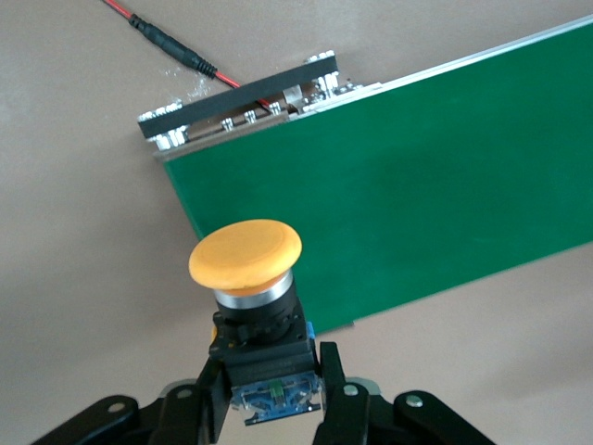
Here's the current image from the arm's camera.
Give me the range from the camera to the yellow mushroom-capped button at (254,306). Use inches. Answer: 5
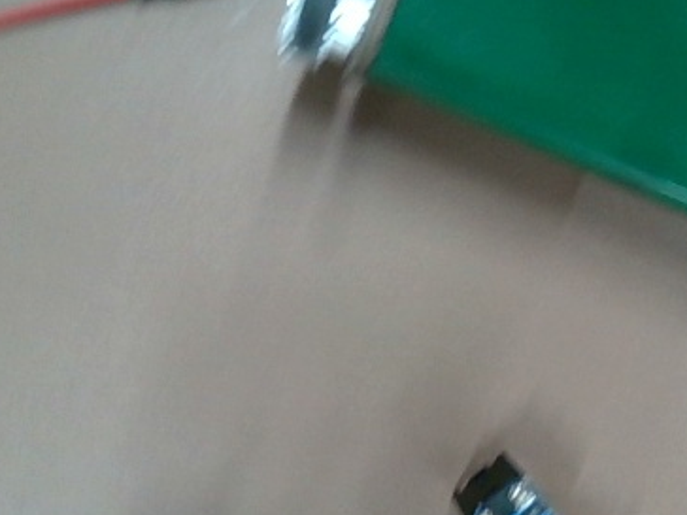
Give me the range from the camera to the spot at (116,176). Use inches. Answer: 11
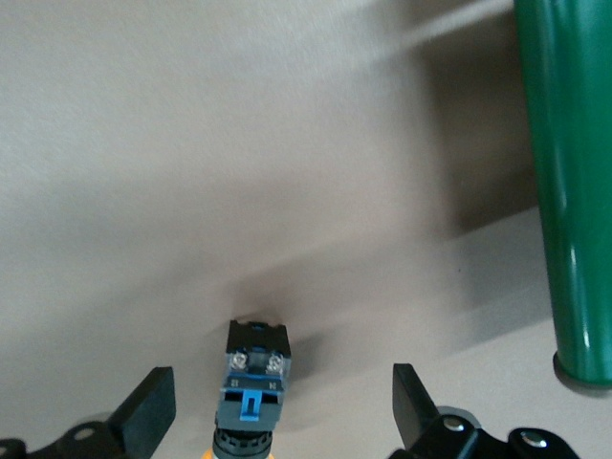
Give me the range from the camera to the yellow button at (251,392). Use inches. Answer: 6
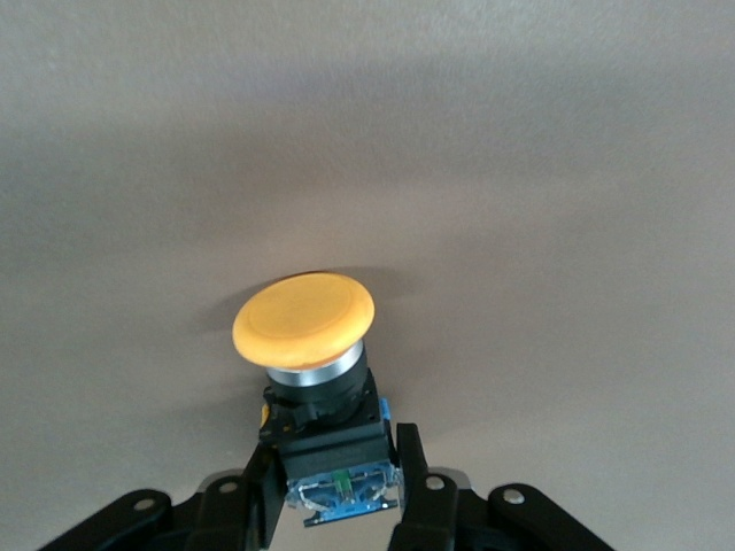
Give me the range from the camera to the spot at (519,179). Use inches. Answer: 5
